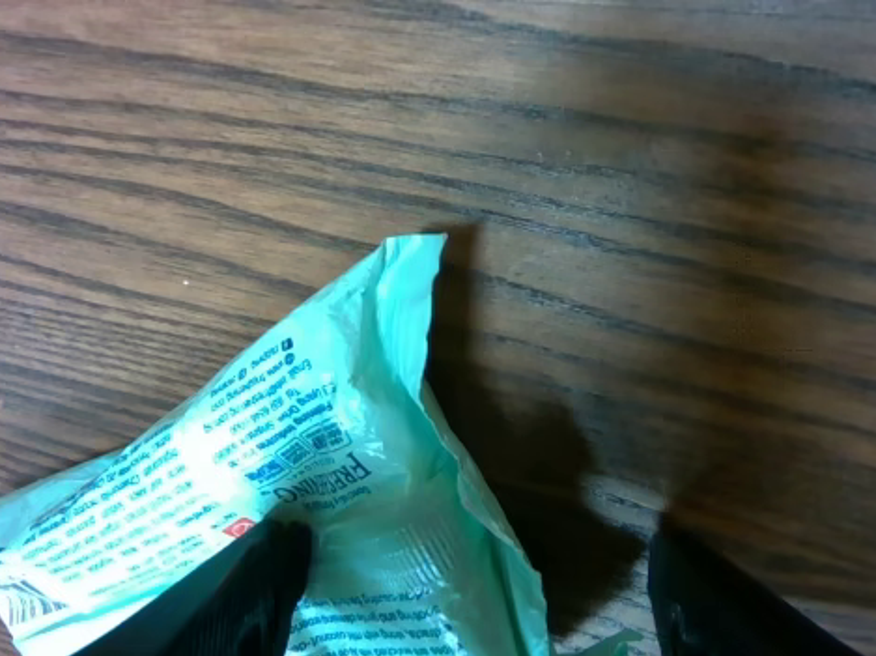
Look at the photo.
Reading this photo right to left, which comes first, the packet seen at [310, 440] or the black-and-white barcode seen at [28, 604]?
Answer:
the packet
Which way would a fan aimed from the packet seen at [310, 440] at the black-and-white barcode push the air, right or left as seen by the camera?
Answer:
left
